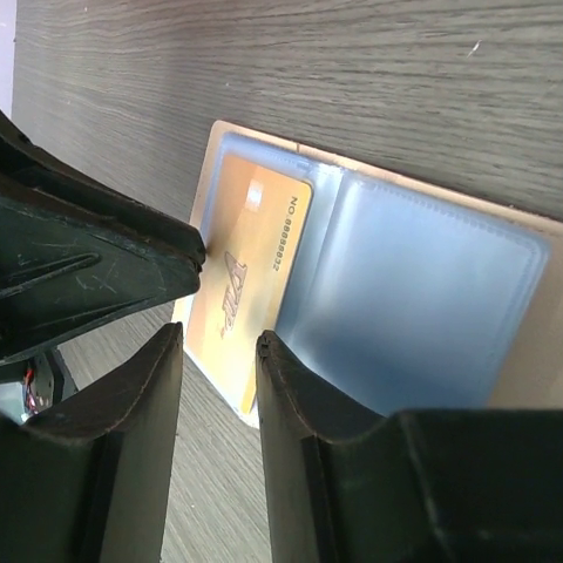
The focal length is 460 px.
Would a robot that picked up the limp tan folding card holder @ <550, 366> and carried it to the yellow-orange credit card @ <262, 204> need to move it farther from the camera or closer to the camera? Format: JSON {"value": "farther"}
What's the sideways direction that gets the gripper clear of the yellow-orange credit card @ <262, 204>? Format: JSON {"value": "left"}
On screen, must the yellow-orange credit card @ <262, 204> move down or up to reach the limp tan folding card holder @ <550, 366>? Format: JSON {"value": "down"}
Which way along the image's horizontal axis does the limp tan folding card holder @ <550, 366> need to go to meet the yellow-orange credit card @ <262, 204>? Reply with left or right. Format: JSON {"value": "left"}
